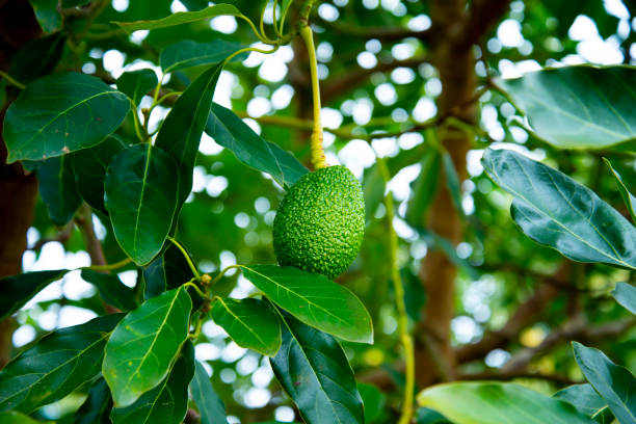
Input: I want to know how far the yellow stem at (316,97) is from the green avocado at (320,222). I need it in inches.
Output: 3.9in
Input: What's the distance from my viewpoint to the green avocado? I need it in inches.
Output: About 27.0in.
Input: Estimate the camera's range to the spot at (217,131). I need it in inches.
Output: 28.1in or so.
